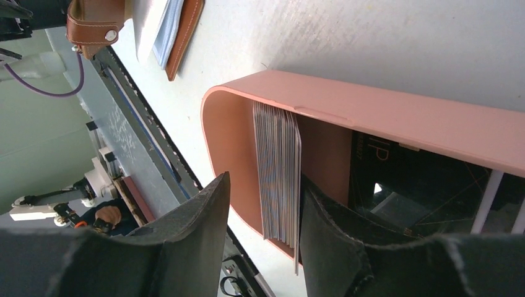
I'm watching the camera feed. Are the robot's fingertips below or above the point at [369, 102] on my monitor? Below.
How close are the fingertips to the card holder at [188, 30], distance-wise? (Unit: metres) ~0.138 m.
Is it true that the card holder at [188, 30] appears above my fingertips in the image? Yes.
